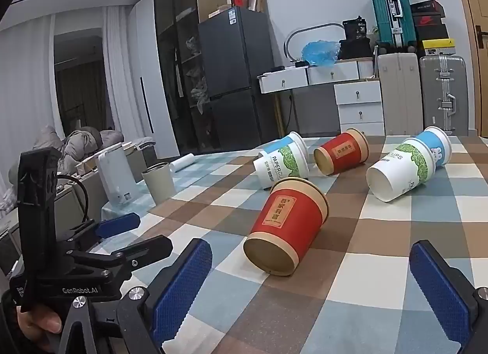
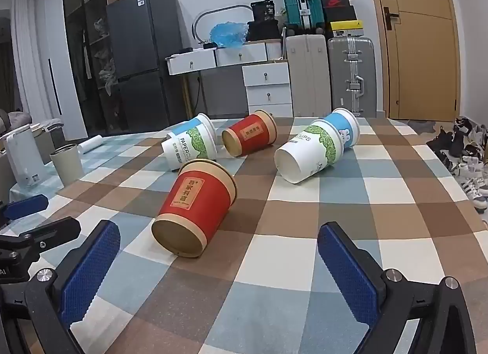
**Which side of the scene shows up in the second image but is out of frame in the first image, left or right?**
Right.

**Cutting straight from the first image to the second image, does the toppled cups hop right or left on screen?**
Left.

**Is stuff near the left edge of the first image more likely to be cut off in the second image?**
Yes.

